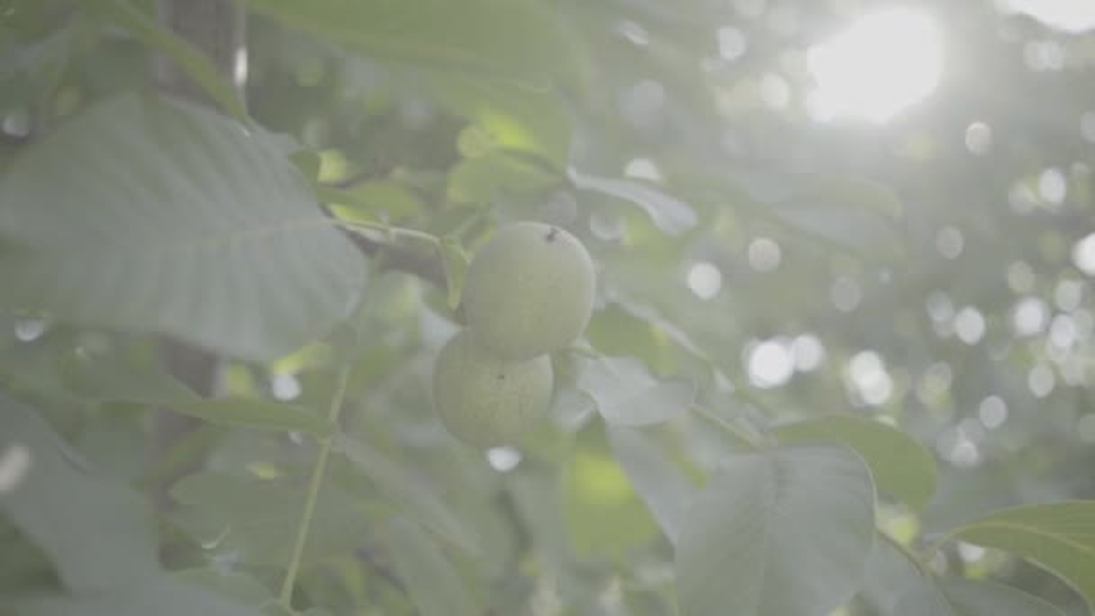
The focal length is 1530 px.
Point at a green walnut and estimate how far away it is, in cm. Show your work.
Position in the image: (528, 290)
Opposite edges: (492, 350), (564, 231)
Apparent size = √((564 - 492)² + (350 - 231)²) = 139 px
Physical size ≈ 4.6 cm
Distance from the camera = focal length · physical size / apparent size = 1530 · 4.6 / 139 = 50.6 cm
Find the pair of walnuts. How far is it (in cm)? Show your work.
Position in the image: (512, 332)
Opposite edges: (467, 442), (555, 227)
Apparent size = √((555 - 467)² + (442 - 227)²) = 232 px
Physical size ≈ 7.7 cm
Distance from the camera = focal length · physical size / apparent size = 1530 · 7.7 / 232 = 50.8 cm
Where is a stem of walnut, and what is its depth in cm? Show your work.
Position in the image: (314, 490)
Opposite edges: (285, 606), (346, 366)
Apparent size = √((346 - 285)² + (606 - 366)²) = 248 px
Physical size ≈ 8.3 cm
Distance from the camera = focal length · physical size / apparent size = 1530 · 8.3 / 248 = 51.2 cm
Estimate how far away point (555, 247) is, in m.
0.508
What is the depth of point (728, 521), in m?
0.481
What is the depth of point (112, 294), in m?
0.388
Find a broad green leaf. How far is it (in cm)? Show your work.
Position in the image: (182, 397)
Opposite edges: (63, 368), (330, 429)
Apparent size = √((330 - 63)² + (429 - 368)²) = 274 px
Physical size ≈ 8.9 cm
Distance from the camera = focal length · physical size / apparent size = 1530 · 8.9 / 274 = 49.7 cm
